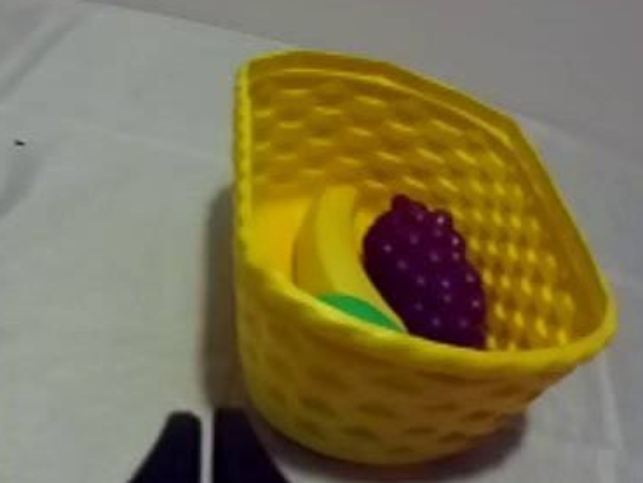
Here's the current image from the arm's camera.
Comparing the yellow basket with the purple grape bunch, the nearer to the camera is the yellow basket.
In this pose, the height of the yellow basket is 10.8 centimeters.
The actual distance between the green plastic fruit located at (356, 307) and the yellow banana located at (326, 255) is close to 4.4 centimeters.
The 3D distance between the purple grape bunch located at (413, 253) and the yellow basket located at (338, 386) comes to 13.1 centimeters.
